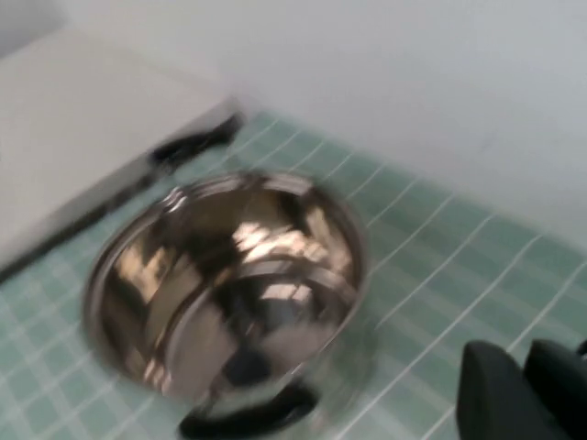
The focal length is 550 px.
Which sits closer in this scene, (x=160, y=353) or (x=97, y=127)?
(x=160, y=353)

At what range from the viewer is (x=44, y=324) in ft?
2.010

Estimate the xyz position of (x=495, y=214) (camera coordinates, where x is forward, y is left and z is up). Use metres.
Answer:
(0.586, -0.214, 0.018)

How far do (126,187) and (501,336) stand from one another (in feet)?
1.882

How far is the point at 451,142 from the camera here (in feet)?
1.832

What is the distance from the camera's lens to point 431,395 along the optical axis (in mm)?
468

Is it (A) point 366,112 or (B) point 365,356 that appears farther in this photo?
(A) point 366,112

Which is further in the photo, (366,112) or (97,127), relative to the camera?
(97,127)

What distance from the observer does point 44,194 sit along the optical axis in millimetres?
797

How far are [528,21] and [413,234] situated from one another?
248mm

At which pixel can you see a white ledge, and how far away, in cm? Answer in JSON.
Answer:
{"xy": [93, 137], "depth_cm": 87.6}

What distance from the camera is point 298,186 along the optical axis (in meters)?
0.491

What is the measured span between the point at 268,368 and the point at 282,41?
1.232 ft

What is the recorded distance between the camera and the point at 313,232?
0.519m

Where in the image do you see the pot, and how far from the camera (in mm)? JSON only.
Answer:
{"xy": [230, 276], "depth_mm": 571}

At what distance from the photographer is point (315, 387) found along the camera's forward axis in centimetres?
39.3

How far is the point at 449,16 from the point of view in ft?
1.495

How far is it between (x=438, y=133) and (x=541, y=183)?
0.362 ft

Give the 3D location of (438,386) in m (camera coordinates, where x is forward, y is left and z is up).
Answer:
(0.472, -0.124, -0.130)
